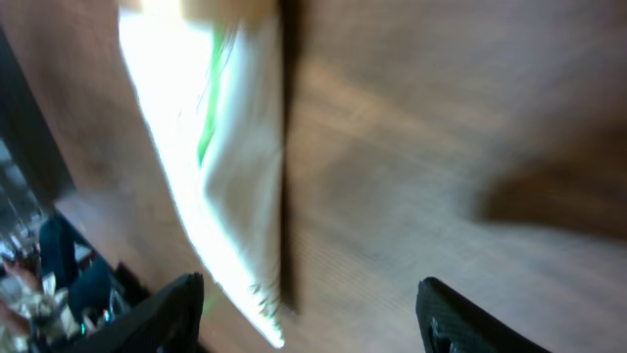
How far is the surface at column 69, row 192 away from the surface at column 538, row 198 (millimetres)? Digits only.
554
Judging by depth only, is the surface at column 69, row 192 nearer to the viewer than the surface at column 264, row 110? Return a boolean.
False
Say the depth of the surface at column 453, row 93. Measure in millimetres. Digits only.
91
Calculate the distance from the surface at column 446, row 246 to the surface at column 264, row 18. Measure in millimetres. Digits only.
102
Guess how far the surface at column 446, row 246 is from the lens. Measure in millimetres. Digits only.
114
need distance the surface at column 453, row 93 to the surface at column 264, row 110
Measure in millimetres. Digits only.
68
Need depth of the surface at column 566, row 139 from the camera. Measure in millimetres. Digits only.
79
